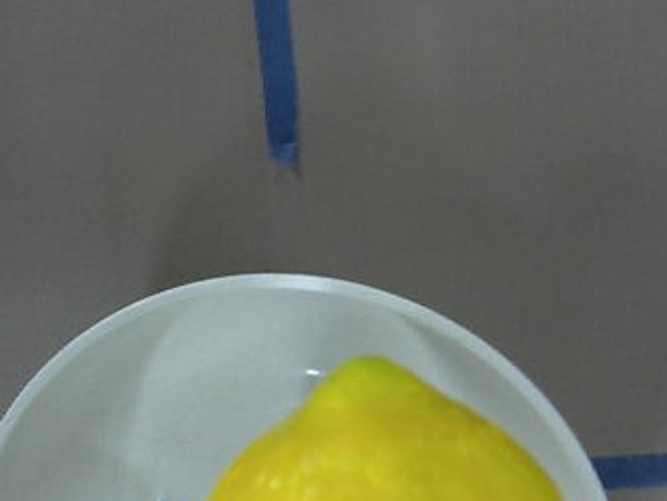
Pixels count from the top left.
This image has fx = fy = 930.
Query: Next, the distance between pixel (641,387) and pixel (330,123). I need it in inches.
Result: 5 in
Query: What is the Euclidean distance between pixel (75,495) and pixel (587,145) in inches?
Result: 7 in
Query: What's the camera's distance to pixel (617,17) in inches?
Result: 10 in
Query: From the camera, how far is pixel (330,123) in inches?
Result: 10 in
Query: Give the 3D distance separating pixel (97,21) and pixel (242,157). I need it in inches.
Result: 2 in
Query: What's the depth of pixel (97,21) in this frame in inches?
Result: 11 in
